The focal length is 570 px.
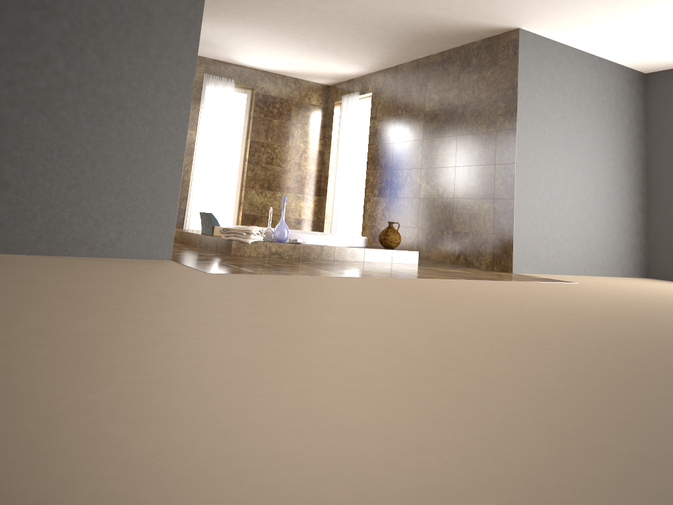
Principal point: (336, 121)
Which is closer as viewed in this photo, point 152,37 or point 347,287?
point 347,287

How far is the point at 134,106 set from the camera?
12.4 ft

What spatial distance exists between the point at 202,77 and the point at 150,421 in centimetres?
739

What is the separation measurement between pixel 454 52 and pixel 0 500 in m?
6.48

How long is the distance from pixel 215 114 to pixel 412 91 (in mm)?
2809

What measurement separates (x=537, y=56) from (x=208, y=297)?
15.8 ft

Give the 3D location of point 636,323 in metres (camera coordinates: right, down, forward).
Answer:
(1.37, 0.92, 2.60)

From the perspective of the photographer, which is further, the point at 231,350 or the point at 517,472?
the point at 231,350

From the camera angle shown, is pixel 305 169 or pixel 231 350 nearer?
pixel 231 350

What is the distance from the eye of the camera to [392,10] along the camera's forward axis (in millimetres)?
5761

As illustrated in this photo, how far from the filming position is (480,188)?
6045mm

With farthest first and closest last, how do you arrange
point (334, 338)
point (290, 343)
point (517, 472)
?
point (334, 338) > point (290, 343) > point (517, 472)

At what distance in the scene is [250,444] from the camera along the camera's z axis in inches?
34.0

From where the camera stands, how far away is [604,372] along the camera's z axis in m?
1.55

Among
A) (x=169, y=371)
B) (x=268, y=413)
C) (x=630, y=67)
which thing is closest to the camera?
(x=268, y=413)

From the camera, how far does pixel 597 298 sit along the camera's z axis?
12.1ft

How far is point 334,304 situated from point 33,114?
7.44 ft

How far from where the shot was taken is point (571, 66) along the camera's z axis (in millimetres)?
6349

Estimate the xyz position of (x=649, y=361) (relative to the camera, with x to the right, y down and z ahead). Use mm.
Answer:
(964, 739, 1748)

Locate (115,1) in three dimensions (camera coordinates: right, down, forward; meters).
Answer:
(-1.48, -0.80, 3.79)

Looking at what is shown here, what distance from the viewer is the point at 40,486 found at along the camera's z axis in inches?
26.9

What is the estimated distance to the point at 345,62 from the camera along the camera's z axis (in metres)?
7.76

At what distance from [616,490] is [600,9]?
520 cm
